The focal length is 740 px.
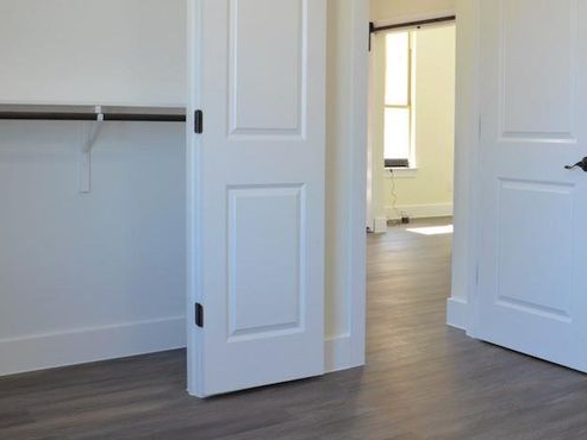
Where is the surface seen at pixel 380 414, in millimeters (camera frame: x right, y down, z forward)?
(343, 759, 2923)

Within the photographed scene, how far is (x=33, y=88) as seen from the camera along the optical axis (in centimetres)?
342

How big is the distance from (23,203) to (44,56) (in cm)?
68

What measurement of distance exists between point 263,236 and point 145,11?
1328 millimetres

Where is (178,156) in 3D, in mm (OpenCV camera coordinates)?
(-581, -326, 3784)

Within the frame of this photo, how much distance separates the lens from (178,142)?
3.77m

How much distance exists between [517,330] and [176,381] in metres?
1.67

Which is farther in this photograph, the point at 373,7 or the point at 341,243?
the point at 373,7

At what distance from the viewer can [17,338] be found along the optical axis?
3.48 m

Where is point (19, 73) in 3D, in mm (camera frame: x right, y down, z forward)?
(-1224, -664, 3389)

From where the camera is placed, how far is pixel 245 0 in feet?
9.87

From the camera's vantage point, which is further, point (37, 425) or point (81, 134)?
point (81, 134)

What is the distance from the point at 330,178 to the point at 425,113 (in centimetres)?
645

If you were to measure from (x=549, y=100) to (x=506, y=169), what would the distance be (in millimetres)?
432

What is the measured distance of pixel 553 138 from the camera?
341cm

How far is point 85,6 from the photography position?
3495 mm

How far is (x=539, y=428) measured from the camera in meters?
2.74

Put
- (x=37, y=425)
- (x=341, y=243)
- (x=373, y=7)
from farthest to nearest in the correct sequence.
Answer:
1. (x=373, y=7)
2. (x=341, y=243)
3. (x=37, y=425)

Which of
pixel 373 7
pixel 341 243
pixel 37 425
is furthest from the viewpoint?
pixel 373 7

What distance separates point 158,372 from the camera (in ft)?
11.4

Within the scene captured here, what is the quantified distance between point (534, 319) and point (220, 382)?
5.06ft

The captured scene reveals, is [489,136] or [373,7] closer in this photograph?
[489,136]

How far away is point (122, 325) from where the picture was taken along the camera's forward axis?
3708 mm
